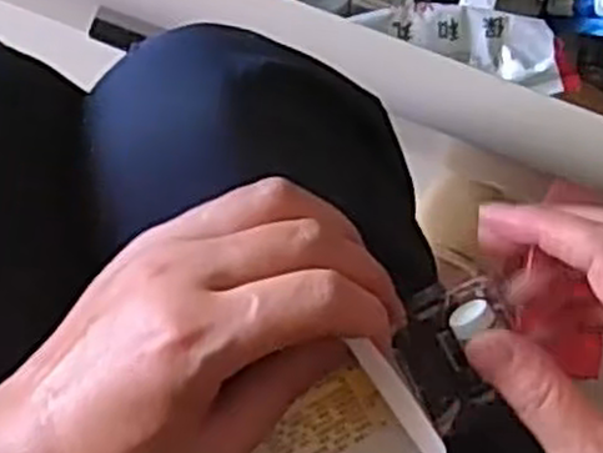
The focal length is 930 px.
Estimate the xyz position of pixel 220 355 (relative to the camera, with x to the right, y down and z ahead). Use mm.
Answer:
(-23, 37, 280)

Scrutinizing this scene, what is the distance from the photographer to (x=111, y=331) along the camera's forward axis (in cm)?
29.6

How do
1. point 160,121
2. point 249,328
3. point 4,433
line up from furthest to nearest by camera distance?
point 160,121 → point 4,433 → point 249,328

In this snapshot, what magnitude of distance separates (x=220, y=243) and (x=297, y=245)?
0.024 meters

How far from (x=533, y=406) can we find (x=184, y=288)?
113 mm

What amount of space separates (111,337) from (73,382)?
2.0cm

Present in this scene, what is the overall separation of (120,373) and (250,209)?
0.211ft

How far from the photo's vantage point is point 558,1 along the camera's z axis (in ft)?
1.905

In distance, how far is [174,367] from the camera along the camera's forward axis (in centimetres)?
28.1

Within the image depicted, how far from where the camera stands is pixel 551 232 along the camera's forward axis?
29.9 cm

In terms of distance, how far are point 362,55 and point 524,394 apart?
258mm

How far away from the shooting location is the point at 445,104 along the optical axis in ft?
1.637

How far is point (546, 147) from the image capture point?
493 mm

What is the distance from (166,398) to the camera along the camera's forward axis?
0.932ft

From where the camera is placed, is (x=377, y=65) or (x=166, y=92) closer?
(x=166, y=92)

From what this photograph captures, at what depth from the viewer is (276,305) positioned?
0.917ft

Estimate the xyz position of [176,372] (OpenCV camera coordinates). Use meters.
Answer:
(-0.035, 0.042, 0.281)

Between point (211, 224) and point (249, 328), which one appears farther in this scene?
point (211, 224)

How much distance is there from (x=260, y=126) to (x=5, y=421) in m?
0.133

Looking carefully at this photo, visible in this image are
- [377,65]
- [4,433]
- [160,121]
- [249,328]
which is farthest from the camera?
[377,65]

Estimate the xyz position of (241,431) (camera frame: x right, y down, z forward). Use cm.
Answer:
(-1.8, 6.5, 31.1)

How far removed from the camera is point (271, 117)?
1.185ft
